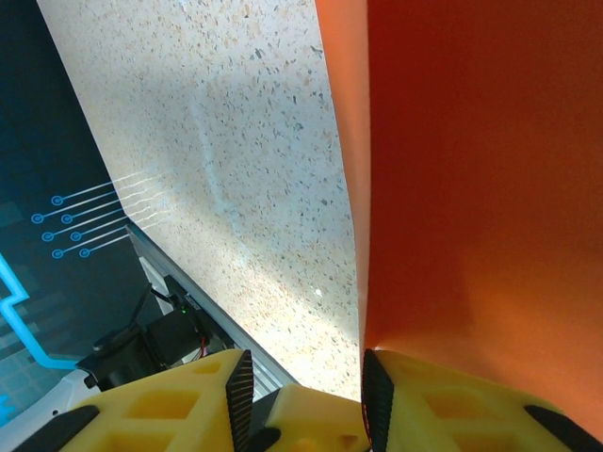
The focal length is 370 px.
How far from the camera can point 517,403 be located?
62mm

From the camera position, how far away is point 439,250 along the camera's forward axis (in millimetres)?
127

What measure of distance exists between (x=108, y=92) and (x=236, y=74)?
29.3cm

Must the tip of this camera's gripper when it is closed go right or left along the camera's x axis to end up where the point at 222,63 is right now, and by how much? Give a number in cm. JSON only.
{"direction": "left", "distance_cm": 4.4}

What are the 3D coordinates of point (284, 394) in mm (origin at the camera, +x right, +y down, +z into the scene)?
(-7, 60, 134)

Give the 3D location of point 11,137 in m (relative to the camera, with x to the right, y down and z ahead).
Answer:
(-0.468, -0.149, 0.586)

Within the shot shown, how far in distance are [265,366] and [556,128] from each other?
1.133 ft

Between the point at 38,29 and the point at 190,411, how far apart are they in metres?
0.73

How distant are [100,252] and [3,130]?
258 mm

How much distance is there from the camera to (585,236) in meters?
0.09

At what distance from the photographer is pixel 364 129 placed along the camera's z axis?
13.2 cm

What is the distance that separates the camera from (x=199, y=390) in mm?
68

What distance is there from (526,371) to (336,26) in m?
0.13

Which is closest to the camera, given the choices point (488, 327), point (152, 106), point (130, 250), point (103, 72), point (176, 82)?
point (488, 327)

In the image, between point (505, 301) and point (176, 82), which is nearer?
point (505, 301)

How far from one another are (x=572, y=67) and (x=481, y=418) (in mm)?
75

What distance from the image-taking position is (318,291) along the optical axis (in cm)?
21.8

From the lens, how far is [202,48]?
0.20 metres

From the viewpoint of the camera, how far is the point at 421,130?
11.4 centimetres

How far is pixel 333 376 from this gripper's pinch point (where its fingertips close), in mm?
174

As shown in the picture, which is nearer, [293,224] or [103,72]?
[293,224]

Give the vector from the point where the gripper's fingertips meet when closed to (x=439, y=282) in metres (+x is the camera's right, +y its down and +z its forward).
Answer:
(0.048, -0.016, 0.040)

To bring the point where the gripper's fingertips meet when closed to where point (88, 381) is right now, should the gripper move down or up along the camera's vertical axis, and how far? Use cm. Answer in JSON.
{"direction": "down", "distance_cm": 13.1}

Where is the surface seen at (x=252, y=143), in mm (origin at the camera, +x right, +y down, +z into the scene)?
(-28, -48, 206)

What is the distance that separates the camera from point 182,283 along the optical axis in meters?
0.53

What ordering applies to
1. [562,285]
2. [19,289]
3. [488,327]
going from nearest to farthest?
[562,285], [488,327], [19,289]
